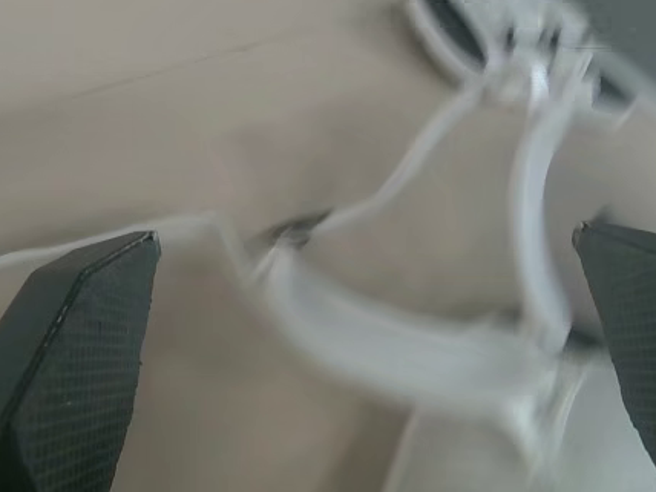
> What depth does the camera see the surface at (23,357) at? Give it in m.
approx. 0.062 metres
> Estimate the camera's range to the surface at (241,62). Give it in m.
approx. 0.295 metres
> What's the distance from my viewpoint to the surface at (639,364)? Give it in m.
approx. 0.085 metres
